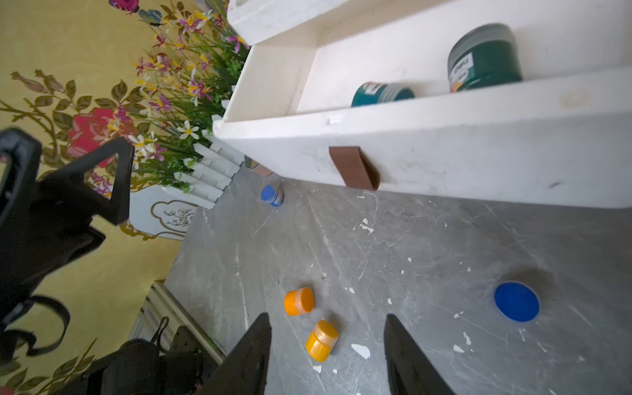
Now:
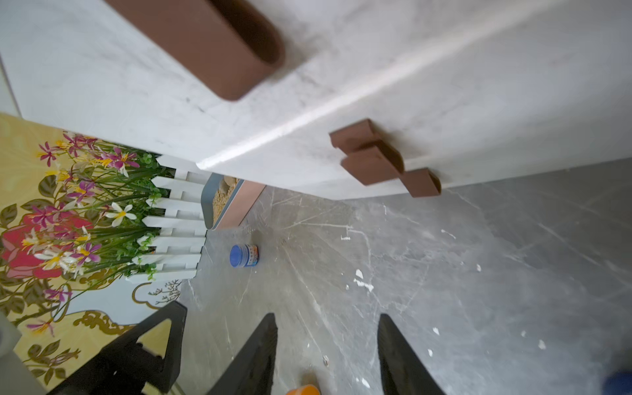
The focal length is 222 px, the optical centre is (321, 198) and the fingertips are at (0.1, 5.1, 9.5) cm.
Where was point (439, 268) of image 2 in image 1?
[422, 222]
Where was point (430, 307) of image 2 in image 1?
[409, 245]
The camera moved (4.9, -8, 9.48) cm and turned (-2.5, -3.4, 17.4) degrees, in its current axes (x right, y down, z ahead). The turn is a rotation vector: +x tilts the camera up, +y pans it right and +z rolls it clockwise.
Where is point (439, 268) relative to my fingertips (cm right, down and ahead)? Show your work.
Same point in image 1: (422, 222)
Lens distortion: small
With the camera's turn undone = (422, 222) rotated by (2.5, 3.4, -17.4) degrees = (439, 179)
Disparity in y = 179 - 268 = -89 px
Pixels from centre = 179 - 198 = -19 px
Depth = (focal length * move down - pixels from centre * move ahead) / disparity = (222 * (-8) - (-19) * 9.48) / (-89) = (-1776 - (-180.12)) / (-89) = -1595.88 / (-89) = 17.9 cm
Right of the camera ≈ 9.5 cm
Down from the camera ≈ 5.3 cm
From the fingertips = (right, down, depth) - fingertips = (9.5, 5.3, 17.9) - (0.1, 5.1, 9.5) = (9.4, 0.2, 8.4) cm
Between the fingers? no
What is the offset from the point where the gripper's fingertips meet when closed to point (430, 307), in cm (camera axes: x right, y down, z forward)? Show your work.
Same point in image 1: (409, 245)
Lens distortion: small
With the camera's turn undone = (409, 245) rotated by (2.5, 3.4, -17.4) degrees = (433, 205)
Disparity in y = 205 - 307 = -102 px
Pixels from centre = 205 - 198 = 7 px
Depth = (focal length * move down - pixels from centre * move ahead) / disparity = (222 * (-8) - 7 * 9.48) / (-102) = (-1776 - 66.36) / (-102) = -1842.36 / (-102) = 18.1 cm
Right of the camera ≈ 8.9 cm
Down from the camera ≈ 8.3 cm
From the fingertips = (right, down, depth) - fingertips = (8.9, 8.3, 18.1) - (0.1, 5.1, 9.5) = (8.8, 3.2, 8.6) cm
Between the fingers? no
